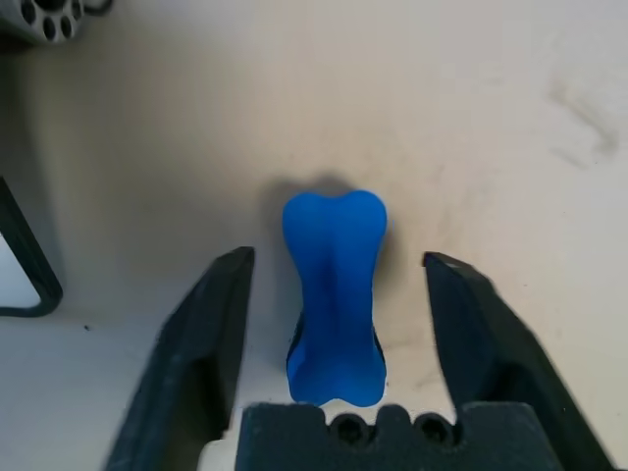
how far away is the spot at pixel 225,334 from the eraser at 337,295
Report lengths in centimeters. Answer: Approx. 4.3 centimeters
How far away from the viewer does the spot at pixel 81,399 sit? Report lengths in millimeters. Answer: Approx. 133 millimeters
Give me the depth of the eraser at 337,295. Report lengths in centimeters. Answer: Approx. 11.2 centimeters
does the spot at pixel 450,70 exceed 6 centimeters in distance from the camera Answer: Yes
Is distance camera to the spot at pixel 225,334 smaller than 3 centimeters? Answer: No
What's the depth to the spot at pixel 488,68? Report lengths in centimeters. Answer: Approx. 12.9 centimeters
